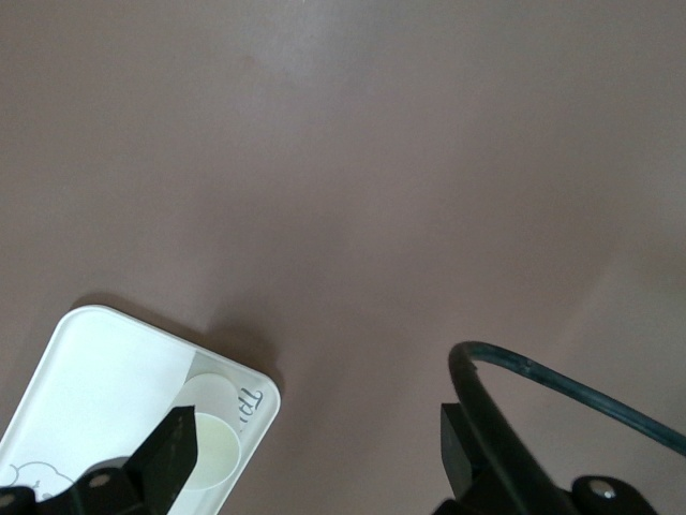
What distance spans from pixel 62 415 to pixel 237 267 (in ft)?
0.727

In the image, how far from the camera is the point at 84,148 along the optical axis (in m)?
0.346

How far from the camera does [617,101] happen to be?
1.327 feet

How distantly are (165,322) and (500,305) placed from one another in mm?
341

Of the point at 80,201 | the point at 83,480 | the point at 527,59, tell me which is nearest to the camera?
the point at 83,480

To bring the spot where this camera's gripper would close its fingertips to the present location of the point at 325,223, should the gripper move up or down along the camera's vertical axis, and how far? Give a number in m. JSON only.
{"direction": "up", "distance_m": 0.093}

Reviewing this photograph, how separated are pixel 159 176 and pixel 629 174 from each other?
0.463m

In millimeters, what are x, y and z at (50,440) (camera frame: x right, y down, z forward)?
(-286, 176, 398)

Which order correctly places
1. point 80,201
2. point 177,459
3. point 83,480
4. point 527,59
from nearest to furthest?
1. point 83,480
2. point 177,459
3. point 80,201
4. point 527,59

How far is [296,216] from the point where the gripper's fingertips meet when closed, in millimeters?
247

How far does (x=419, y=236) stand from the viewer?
0.410 metres

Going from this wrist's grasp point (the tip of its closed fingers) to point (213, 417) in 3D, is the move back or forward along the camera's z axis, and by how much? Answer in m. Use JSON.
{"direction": "forward", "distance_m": 0.174}

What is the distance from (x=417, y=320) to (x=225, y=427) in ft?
0.691

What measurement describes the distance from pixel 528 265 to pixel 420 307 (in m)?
0.124

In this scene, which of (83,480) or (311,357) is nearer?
(83,480)

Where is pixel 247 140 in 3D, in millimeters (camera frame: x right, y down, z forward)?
(-86, -105, 363)

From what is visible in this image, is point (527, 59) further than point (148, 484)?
Yes

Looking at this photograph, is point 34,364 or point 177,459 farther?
point 34,364

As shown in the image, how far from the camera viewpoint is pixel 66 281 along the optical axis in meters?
0.371

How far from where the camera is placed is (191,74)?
34.4 cm

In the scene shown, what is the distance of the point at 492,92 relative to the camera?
38.5 centimetres

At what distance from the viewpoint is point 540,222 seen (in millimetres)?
425

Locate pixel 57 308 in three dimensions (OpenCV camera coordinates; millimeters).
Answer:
(-263, 45, 375)

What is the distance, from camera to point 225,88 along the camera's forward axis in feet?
1.150

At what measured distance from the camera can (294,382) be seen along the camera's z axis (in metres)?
0.430

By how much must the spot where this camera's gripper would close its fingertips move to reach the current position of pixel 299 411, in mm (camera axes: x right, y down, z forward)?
(-38, 102, 276)

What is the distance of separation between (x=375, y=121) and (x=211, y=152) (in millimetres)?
149
